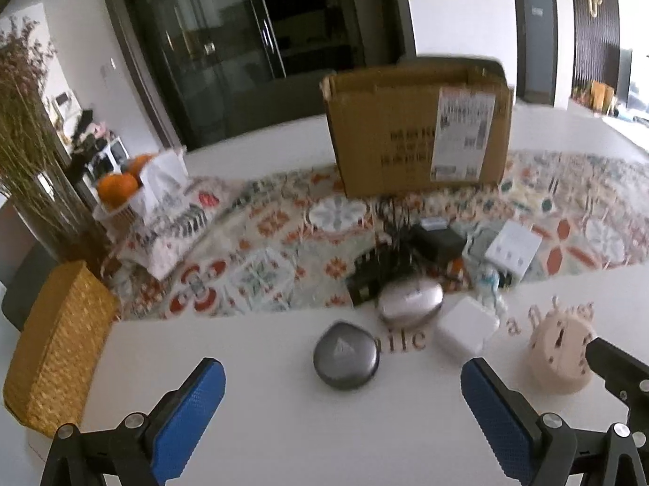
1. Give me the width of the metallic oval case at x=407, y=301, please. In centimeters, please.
Roughly 6.1 cm.
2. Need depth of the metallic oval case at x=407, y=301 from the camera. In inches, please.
Its depth is about 9.6 in.
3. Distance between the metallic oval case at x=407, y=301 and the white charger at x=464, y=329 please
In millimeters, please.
Roughly 55 mm in a straight line.
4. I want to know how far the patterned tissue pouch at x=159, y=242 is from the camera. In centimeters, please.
The patterned tissue pouch at x=159, y=242 sits about 34.4 cm away.
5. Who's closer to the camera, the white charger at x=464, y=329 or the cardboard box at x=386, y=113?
The white charger is closer.
